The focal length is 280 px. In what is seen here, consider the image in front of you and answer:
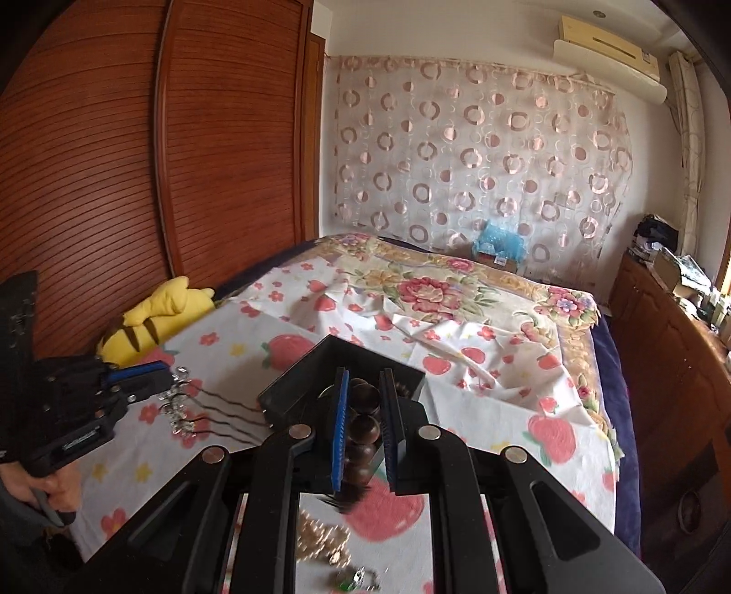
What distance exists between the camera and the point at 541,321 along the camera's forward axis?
978 mm

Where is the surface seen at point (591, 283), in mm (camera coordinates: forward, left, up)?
(1577, -1685, 181)

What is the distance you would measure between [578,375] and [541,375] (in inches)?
10.40

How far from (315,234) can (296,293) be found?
1.568m

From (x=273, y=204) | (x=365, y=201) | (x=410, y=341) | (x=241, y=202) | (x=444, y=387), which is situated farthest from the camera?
(x=365, y=201)

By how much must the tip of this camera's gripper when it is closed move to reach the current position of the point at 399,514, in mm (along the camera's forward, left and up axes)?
(80, -31, -156)

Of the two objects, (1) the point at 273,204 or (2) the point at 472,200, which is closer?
(1) the point at 273,204

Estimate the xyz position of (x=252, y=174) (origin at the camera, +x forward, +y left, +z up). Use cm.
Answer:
(100.6, 46.2, 55.0)

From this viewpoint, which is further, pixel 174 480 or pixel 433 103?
pixel 433 103

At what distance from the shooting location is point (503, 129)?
1449 mm

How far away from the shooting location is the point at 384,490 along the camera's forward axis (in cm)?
23.2

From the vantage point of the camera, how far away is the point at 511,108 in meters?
1.342

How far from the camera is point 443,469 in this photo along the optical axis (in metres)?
0.063

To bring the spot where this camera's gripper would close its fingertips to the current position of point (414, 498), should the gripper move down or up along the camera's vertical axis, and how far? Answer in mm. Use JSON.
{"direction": "down", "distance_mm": 147}

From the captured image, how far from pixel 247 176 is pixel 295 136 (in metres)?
0.341

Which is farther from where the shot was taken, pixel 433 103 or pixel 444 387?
pixel 433 103

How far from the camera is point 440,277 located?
1.250m

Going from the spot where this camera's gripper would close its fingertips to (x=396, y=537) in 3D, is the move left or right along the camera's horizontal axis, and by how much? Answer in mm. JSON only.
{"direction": "right", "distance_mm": 28}

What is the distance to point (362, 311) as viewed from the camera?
3.240ft

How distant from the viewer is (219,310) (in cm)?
48.2

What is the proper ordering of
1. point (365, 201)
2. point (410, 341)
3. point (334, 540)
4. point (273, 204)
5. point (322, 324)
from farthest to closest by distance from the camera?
point (365, 201), point (273, 204), point (410, 341), point (322, 324), point (334, 540)

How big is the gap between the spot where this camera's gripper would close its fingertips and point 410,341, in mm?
730

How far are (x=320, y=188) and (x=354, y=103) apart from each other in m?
0.803

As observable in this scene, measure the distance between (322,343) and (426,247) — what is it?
76.88 inches

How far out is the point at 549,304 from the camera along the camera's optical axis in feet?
3.503

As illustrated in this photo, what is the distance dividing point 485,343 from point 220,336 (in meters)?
0.770

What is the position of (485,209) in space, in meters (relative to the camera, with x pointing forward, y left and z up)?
(1.804, -0.868, 0.707)
